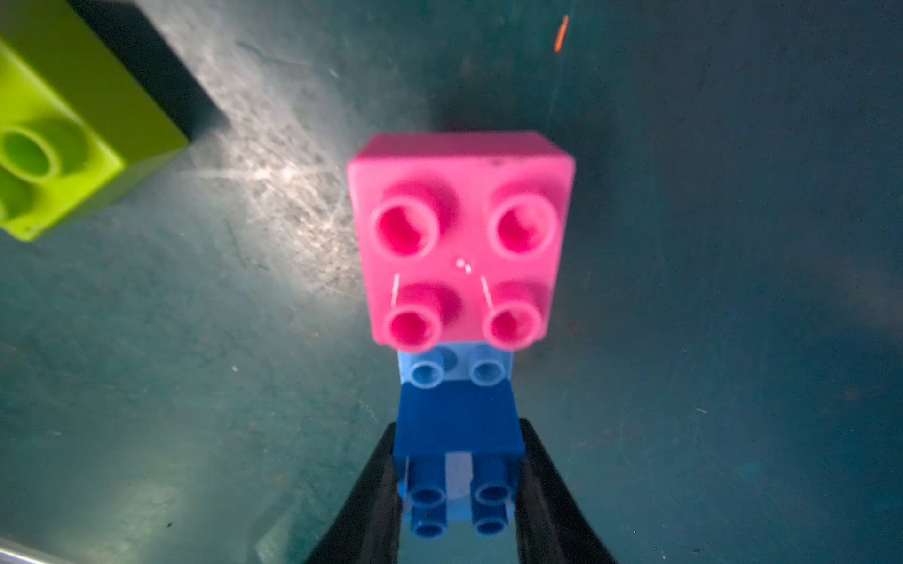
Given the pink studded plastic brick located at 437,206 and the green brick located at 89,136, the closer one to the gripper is the pink studded plastic brick.
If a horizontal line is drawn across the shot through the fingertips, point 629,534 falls below it.
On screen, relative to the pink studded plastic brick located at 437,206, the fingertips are lower.
